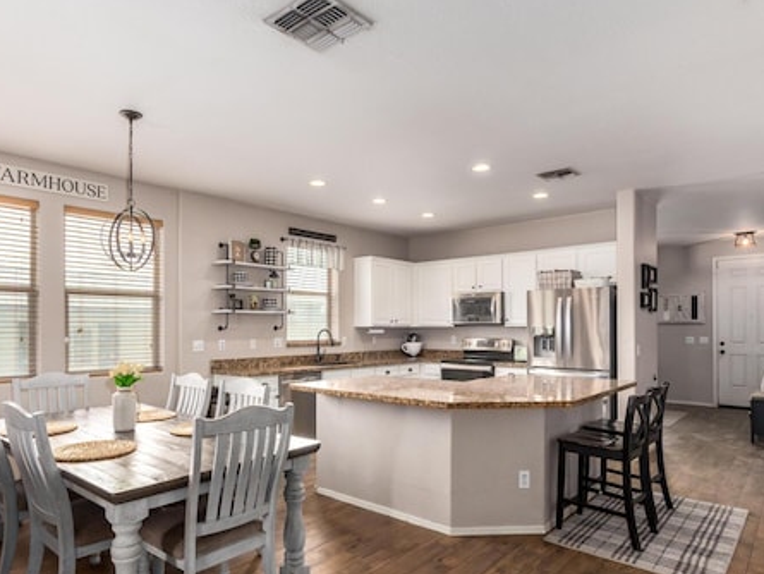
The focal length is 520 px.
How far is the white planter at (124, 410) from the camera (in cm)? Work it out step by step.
Endpoints: (124, 388), (124, 433)
Physical span ≈ 25.5 cm
Span in the image = 433 − 388 = 45 px
Depth = focal length × physical span ÷ span in the image = 520 × 25.5 ÷ 45 = 294.7 cm
